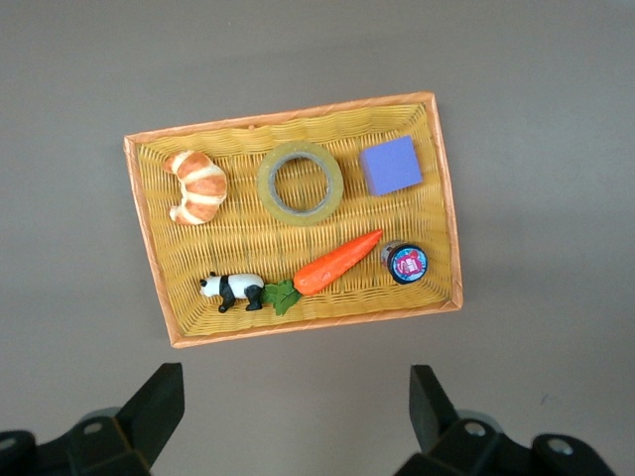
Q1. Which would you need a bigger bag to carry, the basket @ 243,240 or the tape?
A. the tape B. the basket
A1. B.

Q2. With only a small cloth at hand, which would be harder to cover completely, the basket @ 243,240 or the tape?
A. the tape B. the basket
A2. B.

